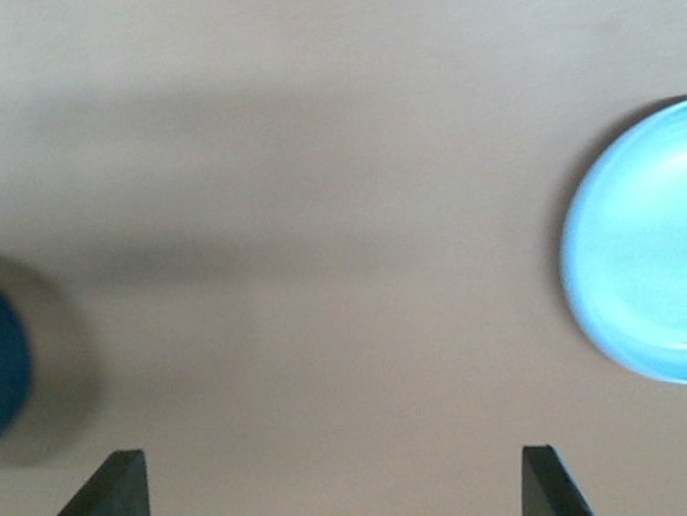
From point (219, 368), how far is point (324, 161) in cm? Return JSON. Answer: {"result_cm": 17.1}
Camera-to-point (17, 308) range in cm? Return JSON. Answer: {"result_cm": 46.9}
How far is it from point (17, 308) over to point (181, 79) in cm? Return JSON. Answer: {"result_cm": 20.7}
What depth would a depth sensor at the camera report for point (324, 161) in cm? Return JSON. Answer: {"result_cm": 42.0}
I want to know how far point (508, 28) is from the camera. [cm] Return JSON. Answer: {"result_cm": 38.6}
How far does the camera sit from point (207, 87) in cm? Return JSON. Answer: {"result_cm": 41.2}
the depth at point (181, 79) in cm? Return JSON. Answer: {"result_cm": 41.2}
